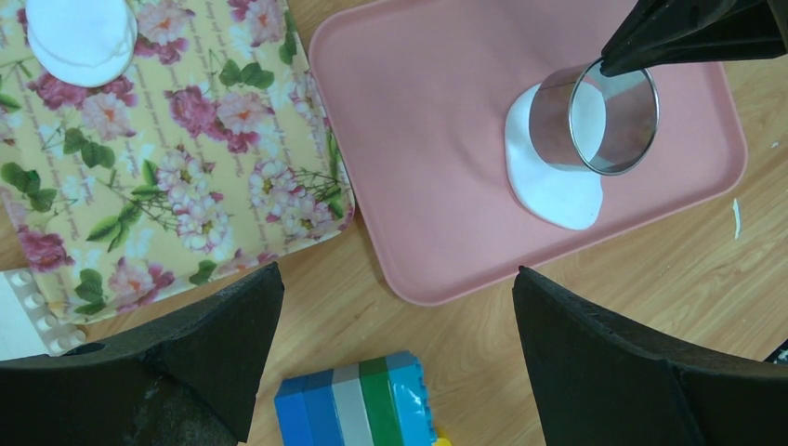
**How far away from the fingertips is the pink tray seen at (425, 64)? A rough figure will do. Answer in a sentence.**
The distance from the fingertips to the pink tray is 21 cm.

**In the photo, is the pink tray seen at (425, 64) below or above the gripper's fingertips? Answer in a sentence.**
The pink tray seen at (425, 64) appears above the gripper's fingertips in the photo.

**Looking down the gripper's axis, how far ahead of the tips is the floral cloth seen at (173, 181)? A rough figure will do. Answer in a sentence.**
In the pointing direction, the distance still to close between the jaws and the floral cloth is 12 cm.

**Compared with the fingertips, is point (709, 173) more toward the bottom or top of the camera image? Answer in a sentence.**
Point (709, 173) is closer to the top edge than the fingertips.

